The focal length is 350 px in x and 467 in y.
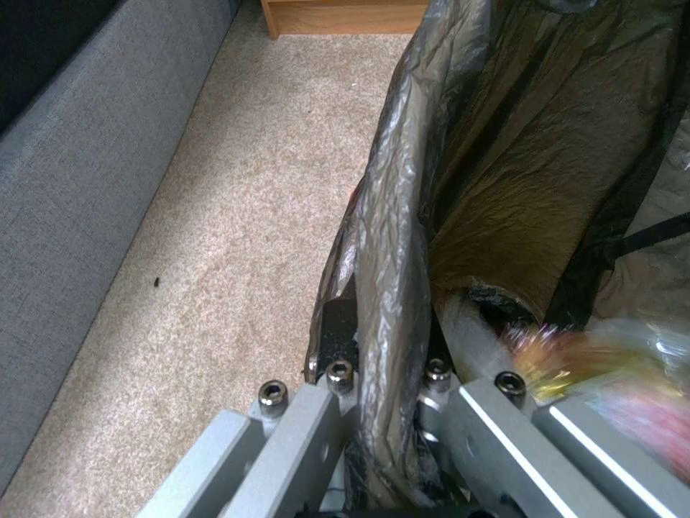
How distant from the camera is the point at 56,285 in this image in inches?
18.88

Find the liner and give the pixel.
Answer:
(392, 288)

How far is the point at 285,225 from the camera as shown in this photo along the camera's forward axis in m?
0.559

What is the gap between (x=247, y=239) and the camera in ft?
1.842

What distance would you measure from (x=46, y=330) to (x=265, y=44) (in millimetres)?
566

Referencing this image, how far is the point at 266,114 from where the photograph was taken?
66.9 cm

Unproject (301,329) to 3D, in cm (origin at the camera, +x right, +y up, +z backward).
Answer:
(-5.5, -7.0, -48.2)

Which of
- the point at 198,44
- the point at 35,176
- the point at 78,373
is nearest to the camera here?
the point at 35,176

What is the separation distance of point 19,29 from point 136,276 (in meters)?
0.277

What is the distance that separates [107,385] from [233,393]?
0.637 ft

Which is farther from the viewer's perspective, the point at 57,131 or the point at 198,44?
the point at 198,44

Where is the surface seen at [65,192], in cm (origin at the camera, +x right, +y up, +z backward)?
(-37.8, 7.2, -47.4)

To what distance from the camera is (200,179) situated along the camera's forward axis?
630 mm

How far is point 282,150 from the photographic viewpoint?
625 mm

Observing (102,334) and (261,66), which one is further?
(261,66)

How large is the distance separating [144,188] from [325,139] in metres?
0.324

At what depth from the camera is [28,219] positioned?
434 mm

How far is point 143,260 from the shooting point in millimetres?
577
